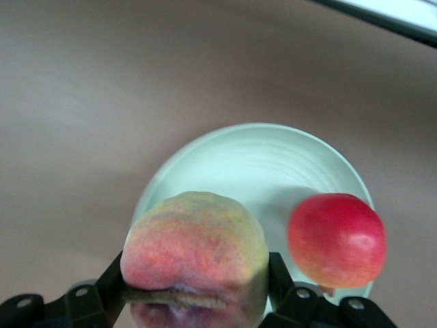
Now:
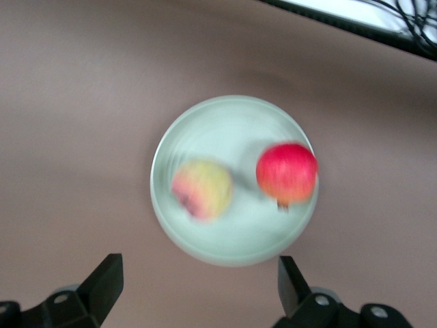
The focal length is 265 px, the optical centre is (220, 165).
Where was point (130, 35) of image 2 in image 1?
[102, 31]
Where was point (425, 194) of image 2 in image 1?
out of view
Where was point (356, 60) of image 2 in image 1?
[415, 76]
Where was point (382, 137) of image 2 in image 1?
out of view
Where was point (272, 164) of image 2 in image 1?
[324, 230]
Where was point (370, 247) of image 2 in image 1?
out of view
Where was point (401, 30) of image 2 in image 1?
out of view
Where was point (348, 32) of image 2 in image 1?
[405, 39]
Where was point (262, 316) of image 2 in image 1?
out of view
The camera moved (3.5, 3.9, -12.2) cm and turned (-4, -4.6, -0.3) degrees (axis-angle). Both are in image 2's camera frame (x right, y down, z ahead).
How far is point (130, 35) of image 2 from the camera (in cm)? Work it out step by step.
Same point in image 1: (102, 31)
Lens distortion: small
Without the rotation = (102, 31) rotated by (4, 4.6, 0.3) degrees = (123, 11)
Shift in y = 11 - 35 = -24 px
Pixels from centre = 11 - 165 = -154 px
Depth = (focal length · move down - pixels from centre · move ahead) / shift = (265 · 3.9 - (-154) · (-12.2)) / (-24) = (1033.5 - 1878.8) / (-24) = -845.3 / (-24) = 35.2 cm
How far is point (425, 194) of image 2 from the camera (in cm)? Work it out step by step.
Same point in image 1: out of view, so can't triangulate
Depth by eye ≈ 40.2 cm
